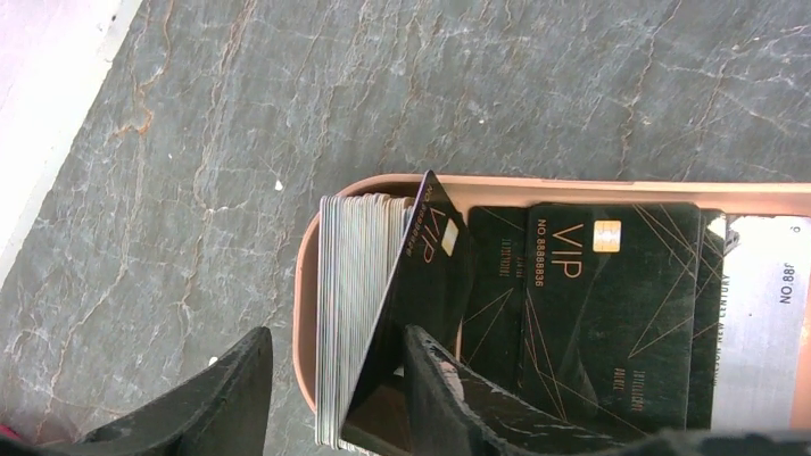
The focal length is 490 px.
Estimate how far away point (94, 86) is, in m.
0.271
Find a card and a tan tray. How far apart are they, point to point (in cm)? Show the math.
Card: pixel (613, 253), depth ≈ 17.3 cm
Tan tray: pixel (741, 198), depth ≈ 15.2 cm
Offset across the image ≈ 3.3 cm
Depth offset = 17.3 - 15.2 = 2.1 cm
Total distance = √(offset across the image² + depth offset²) = √(3.3² + 2.1²) = 3.9 cm
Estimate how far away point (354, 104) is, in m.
0.215
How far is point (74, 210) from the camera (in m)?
0.285
